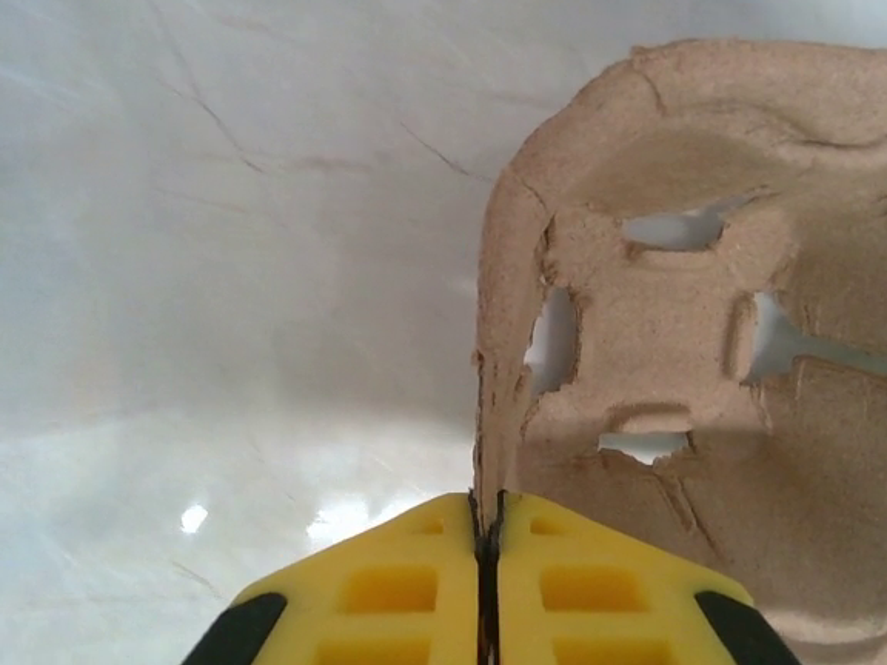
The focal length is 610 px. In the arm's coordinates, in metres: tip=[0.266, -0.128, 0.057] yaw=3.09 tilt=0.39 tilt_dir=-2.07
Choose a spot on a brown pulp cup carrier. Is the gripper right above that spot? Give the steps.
Brown pulp cup carrier: at (826, 482)
Spot straight below the gripper: (455, 441)
Offset right in the image ≈ 0.074 m
Offset up in the image ≈ -0.007 m
Image right, in the arm's axes = (cos(yaw), sin(yaw)) = (cos(3.09), sin(3.09)) = (-0.999, 0.052)
Image up, in the arm's axes = (-sin(yaw), cos(yaw)) = (-0.052, -0.999)
Move = offset right × image right + offset up × image up = 0.074 × (-0.999, 0.052) + (-0.007) × (-0.052, -0.999) = (-0.074, 0.011) m
Goal = tip + move = (0.266, -0.128) + (-0.074, 0.011) = (0.192, -0.117) m
Distance to move = √((-0.074)² + 0.011²) = 0.075 m
Lined up (within 0.02 m)? 0.075 ≥ 0.02, so no
